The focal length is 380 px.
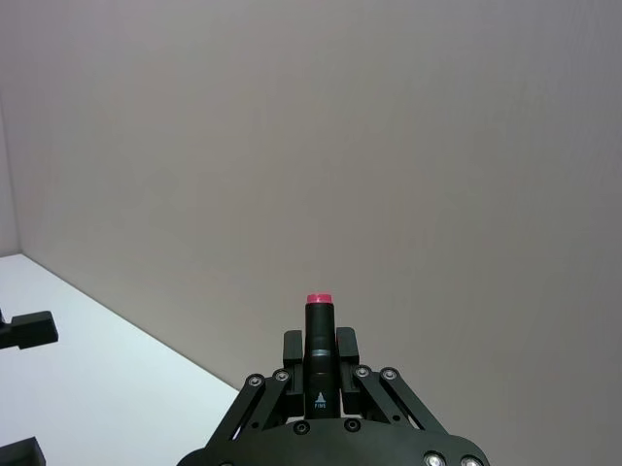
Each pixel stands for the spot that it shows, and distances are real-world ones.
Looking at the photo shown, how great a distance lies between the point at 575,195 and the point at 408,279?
0.120m

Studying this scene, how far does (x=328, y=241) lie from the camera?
0.326 metres

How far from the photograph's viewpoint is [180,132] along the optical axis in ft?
1.327

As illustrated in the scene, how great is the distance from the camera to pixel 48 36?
0.520 meters

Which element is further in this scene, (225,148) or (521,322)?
(225,148)

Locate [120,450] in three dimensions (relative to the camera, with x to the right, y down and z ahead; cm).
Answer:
(-17.1, 19.8, 34.4)

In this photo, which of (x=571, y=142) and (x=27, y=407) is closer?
(x=571, y=142)

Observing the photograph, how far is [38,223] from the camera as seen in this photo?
2.173ft

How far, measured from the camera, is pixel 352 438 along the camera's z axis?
103 millimetres

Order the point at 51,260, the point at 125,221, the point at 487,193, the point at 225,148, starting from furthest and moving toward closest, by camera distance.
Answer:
the point at 51,260 → the point at 125,221 → the point at 225,148 → the point at 487,193

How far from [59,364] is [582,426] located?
512mm

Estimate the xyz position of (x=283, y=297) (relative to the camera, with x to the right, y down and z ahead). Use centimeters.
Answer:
(-2.4, 6.1, 36.7)

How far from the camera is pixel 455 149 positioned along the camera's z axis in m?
0.254

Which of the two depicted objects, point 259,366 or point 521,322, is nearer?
point 521,322

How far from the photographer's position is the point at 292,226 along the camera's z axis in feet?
1.131

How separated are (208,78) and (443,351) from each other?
1.052ft

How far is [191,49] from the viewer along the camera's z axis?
0.373 m

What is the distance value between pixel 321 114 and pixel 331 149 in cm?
3.0

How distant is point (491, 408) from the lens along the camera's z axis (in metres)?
0.275

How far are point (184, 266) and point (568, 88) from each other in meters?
0.391

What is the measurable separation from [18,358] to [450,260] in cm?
50.0

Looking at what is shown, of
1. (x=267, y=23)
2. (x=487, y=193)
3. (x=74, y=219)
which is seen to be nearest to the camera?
(x=487, y=193)

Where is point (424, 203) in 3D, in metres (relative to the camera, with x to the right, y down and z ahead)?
(0.083, -0.021, 0.273)
